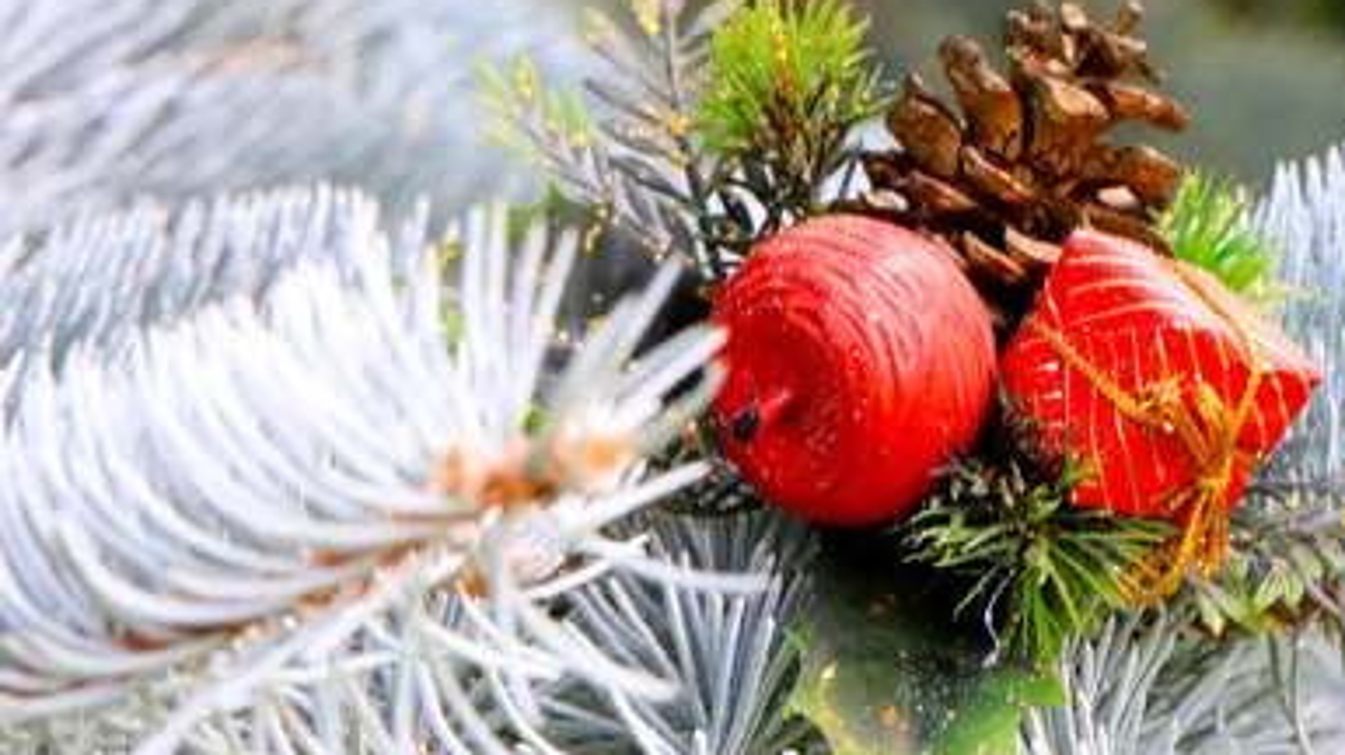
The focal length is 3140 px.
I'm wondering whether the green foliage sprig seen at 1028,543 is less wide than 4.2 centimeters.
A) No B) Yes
B
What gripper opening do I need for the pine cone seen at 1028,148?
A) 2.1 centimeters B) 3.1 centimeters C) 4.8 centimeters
B
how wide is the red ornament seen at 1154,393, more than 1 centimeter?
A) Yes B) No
A
